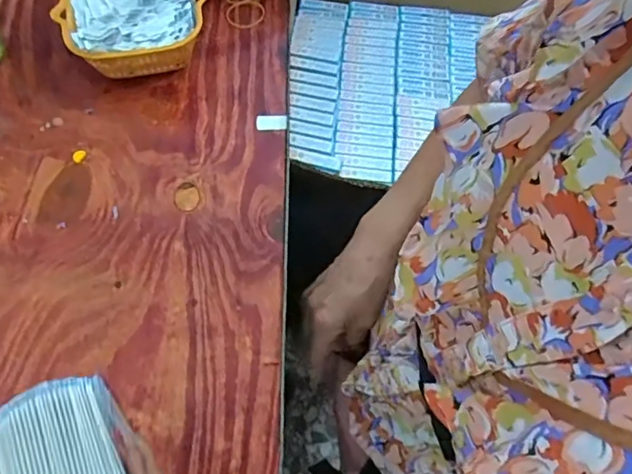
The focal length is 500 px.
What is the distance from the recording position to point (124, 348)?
0.416m

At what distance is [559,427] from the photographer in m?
0.223

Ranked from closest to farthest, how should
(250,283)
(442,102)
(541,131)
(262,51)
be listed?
(541,131)
(250,283)
(262,51)
(442,102)

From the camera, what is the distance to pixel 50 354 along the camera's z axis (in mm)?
409

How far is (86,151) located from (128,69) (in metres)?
0.093

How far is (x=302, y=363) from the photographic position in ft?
3.428

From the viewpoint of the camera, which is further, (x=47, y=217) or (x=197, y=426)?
(x=47, y=217)

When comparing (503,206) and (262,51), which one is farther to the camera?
(262,51)

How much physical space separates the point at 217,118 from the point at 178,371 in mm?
248

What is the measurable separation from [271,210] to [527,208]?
10.55 inches

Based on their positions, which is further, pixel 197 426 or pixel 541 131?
pixel 197 426

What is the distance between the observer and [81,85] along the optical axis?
51.2 cm

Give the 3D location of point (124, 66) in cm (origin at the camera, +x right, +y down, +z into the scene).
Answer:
(-19.2, -17.1, 48.0)

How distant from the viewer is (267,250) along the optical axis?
455mm

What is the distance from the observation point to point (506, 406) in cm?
26.3

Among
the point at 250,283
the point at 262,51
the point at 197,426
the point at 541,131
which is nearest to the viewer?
the point at 541,131

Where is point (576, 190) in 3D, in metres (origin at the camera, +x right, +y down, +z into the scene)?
(0.113, -0.021, 0.223)

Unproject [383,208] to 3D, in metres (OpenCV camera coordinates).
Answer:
(0.064, -0.028, 0.486)

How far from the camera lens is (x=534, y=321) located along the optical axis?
250 millimetres

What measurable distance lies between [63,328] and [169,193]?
0.477 ft

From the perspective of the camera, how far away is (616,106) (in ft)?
0.684

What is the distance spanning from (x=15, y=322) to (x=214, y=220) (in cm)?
18.5

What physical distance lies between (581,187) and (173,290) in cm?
32.8
